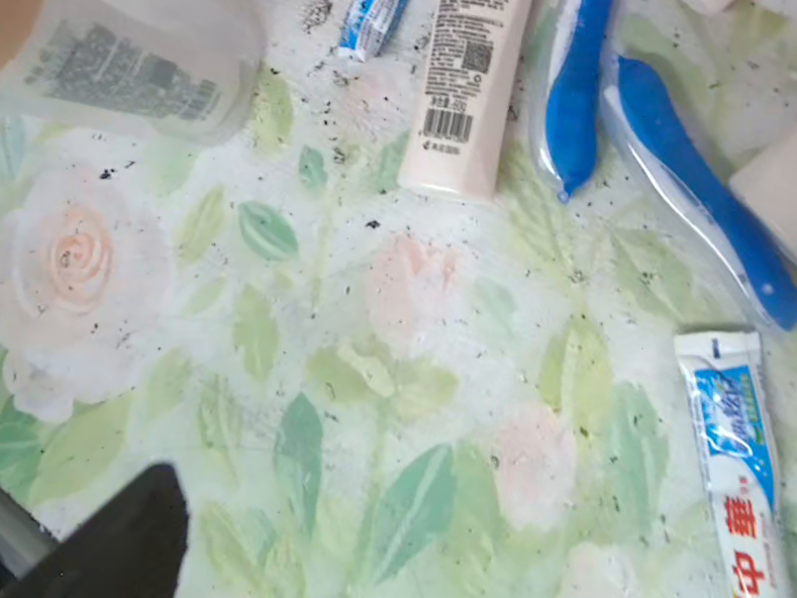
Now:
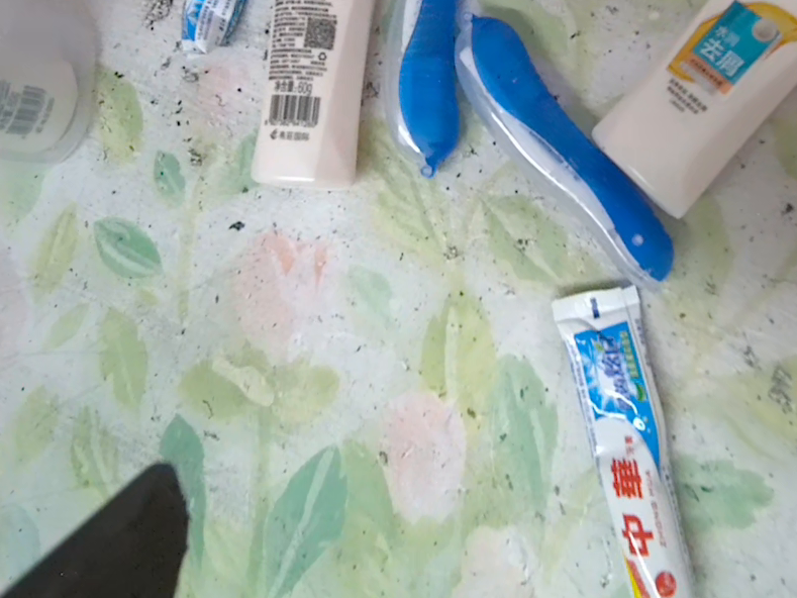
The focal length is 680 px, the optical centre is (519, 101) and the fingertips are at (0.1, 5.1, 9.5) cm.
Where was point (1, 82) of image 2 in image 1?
[185, 74]
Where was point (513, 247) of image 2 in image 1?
[638, 280]
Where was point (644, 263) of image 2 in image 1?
[773, 311]
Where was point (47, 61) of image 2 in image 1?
[220, 55]
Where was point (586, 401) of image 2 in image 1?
[701, 436]
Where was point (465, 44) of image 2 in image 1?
[611, 82]
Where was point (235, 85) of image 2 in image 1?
[383, 94]
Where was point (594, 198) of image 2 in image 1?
[727, 243]
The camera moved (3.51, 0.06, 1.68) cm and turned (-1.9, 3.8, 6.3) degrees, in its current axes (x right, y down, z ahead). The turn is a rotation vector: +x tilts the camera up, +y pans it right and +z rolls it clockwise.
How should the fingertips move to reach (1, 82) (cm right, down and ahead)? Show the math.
In image 1: (185, 74)
Lens distortion: small
With the camera's turn undone = (185, 74) rotated by (1.9, -3.8, -6.3) degrees = (124, 91)
Parallax in x = 124 - 1 = 123 px
Pixels from centre = 124 - 519 = -395 px
Depth = (focal length * move right - pixels from centre * move ahead) / parallax = (680 * 3.51 - (-395) * 1.68) / 123 = (2386.8 - (-663.6)) / 123 = 3050.4 / 123 = 24.8 cm
Right of the camera = (x - centre x) * depth / focal length = (1 - 519) * 24.8 / 680 = -18.9 cm
Down from the camera = (y - centre y) * depth / focal length = (82 - 101) * 24.8 / 680 = -0.7 cm
Offset = (right, down, depth) - fingertips = (-18.9, -0.7, 24.8) - (0.1, 5.1, 9.5) = (-19.0, -5.8, 15.3) cm
Between the fingers? no
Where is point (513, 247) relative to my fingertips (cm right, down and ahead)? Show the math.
In image 1: (638, 280)
Lens distortion: small
With the camera's turn undone = (638, 280) rotated by (1.9, -3.8, -6.3) degrees = (609, 243)
Parallax in x = 609 - 513 = 96 px
Pixels from centre = 609 - 519 = 90 px
Depth = (focal length * move right - pixels from centre * move ahead) / parallax = (680 * 3.51 - 90 * 1.68) / 96 = (2386.8 - 151.2) / 96 = 2235.6 / 96 = 23.3 cm
Right of the camera ≈ -0.2 cm
Down from the camera ≈ 4.7 cm
Offset = (right, down, depth) - fingertips = (-0.2, 4.7, 23.3) - (0.1, 5.1, 9.5) = (-0.3, -0.4, 13.8) cm
Between the fingers? no
